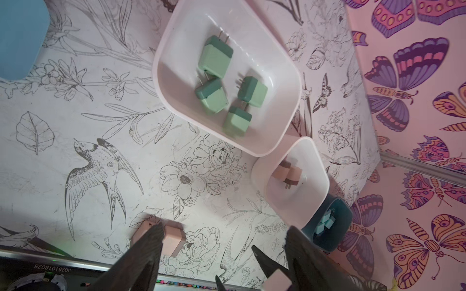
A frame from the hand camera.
Where in 3D space is the teal plug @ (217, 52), relative to the camera? Use the camera axes x right, y down, z forward and give the answer in inches.
Answer: -0.5, -5.1, 9.8
